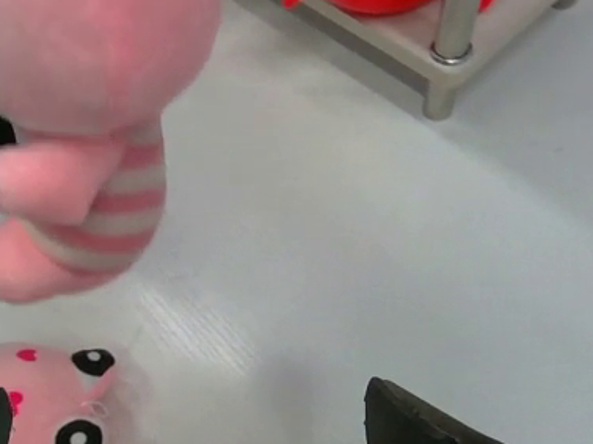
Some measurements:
Operator: With view-space z negative in front of the camera, would the striped torso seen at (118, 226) or the pink plush toy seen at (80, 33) have a z of smaller magnitude? Answer the striped torso or the pink plush toy.
Robot: The pink plush toy.
Operator: Which fits the blank to make this true, farther from or closer to: 'the striped torso is ___ the camera than the pink plush toy'?
Robot: Farther from.
Operator: If this photo were mirrored left to right, would the striped torso end up on the right half?
Robot: Yes.
Operator: If the hand sits mid-frame, which side of it, left or right, has less room to spare because of the pink plush toy?
Robot: Left.
